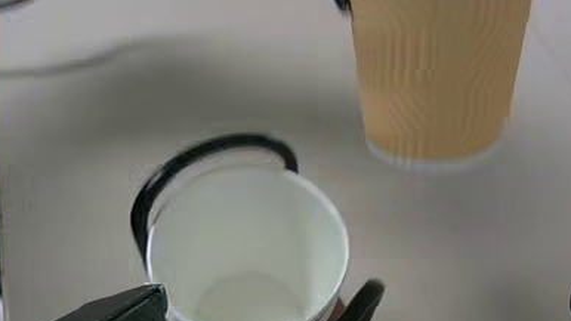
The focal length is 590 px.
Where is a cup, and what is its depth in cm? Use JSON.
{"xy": [274, 272], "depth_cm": 27.2}
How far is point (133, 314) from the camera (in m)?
0.087
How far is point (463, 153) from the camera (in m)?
0.239
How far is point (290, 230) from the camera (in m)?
0.251
